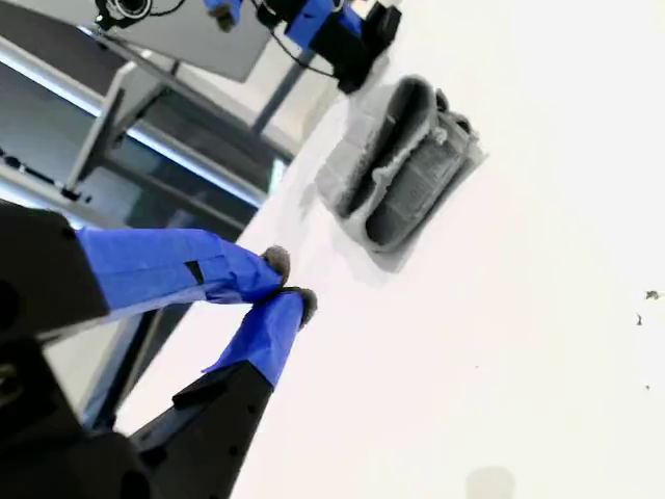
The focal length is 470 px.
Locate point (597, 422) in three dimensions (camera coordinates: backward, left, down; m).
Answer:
(-0.139, -0.077, 0.051)

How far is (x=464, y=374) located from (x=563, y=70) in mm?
173

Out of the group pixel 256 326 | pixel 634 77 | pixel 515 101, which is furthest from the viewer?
pixel 515 101

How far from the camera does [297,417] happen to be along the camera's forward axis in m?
0.295

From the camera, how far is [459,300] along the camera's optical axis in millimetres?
220

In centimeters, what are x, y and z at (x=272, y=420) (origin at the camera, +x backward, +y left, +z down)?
(-32.0, 4.3, 11.7)

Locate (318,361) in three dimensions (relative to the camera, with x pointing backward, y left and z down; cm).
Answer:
(-31.1, 1.2, 7.5)

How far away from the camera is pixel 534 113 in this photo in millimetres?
254

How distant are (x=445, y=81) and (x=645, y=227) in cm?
26.1

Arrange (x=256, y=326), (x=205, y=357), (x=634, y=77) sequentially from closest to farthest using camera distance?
(x=256, y=326) → (x=634, y=77) → (x=205, y=357)

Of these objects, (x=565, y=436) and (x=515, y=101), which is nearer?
(x=565, y=436)

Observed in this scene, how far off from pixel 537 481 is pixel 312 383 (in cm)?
17.8

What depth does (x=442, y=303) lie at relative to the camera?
23.2 cm

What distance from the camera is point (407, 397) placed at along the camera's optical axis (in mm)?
215

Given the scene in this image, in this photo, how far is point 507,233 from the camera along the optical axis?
0.218 meters

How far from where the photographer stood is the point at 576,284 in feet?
0.561

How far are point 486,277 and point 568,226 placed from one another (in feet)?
0.136

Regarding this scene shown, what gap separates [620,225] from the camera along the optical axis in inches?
6.63

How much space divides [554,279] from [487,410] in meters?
0.056

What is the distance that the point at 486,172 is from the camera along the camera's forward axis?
26.1cm

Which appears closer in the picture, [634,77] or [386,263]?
[634,77]

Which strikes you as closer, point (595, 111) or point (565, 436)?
point (565, 436)

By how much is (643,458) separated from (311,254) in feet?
1.075
